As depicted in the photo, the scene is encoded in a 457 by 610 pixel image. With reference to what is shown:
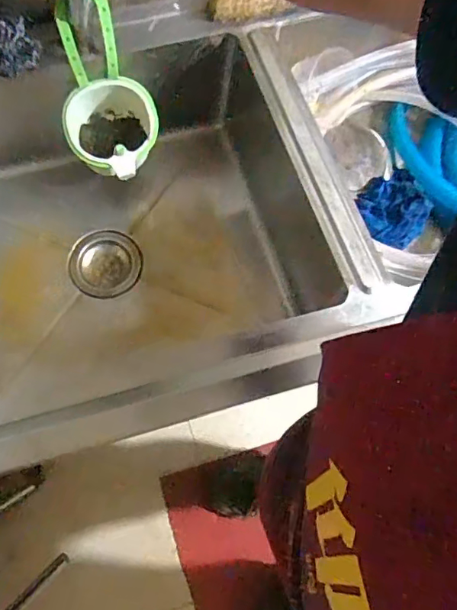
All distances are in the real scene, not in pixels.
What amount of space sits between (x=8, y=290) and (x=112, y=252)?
6.56 inches

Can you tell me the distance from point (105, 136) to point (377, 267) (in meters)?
0.442

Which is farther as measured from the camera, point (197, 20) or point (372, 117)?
point (372, 117)

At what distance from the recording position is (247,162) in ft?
2.488

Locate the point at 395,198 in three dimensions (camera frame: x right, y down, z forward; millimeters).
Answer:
(251, -167, 792)

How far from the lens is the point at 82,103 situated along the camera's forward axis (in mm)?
686

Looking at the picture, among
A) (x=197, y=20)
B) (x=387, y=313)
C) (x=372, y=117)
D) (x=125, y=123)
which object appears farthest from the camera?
(x=372, y=117)

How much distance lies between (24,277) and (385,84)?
25.93 inches

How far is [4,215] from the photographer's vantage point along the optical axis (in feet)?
2.452

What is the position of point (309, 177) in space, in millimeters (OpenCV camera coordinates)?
(92, -152, 591)

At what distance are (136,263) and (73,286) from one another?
0.332 ft

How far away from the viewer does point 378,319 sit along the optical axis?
0.546 metres

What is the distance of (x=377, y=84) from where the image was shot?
836mm

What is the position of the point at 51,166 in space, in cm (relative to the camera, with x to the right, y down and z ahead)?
(-29.1, -23.0, 77.4)

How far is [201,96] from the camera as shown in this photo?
73.9cm

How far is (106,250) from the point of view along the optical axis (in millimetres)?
749

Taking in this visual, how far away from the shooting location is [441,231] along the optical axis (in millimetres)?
814

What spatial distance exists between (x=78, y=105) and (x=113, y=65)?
0.087 m

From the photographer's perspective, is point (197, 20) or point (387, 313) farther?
point (197, 20)

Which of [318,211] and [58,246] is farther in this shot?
[58,246]

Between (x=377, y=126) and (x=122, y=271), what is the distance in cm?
49.0

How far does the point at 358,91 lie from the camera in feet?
2.745

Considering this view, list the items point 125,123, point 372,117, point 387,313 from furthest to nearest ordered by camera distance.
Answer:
point 372,117 > point 125,123 > point 387,313
